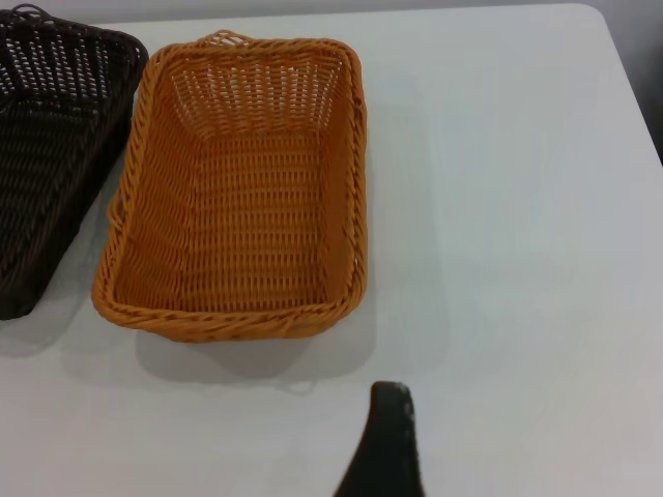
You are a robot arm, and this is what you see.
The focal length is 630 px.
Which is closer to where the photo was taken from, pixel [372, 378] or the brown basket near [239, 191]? pixel [372, 378]
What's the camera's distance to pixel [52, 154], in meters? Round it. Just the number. 0.63
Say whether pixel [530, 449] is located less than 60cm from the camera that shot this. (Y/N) Y
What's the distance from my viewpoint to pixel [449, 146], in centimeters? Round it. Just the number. 62
